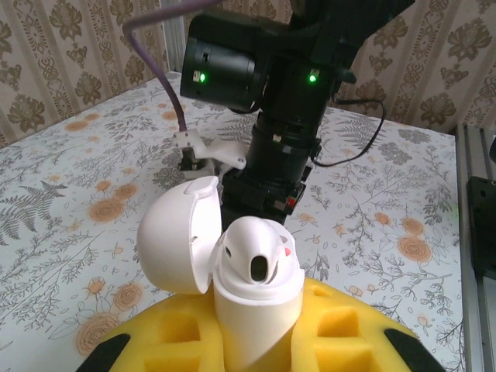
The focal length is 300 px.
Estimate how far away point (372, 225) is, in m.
0.399
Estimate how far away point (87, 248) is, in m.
0.356
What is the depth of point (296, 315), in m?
0.064
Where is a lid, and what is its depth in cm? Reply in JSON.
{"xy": [180, 230], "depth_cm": 5.9}
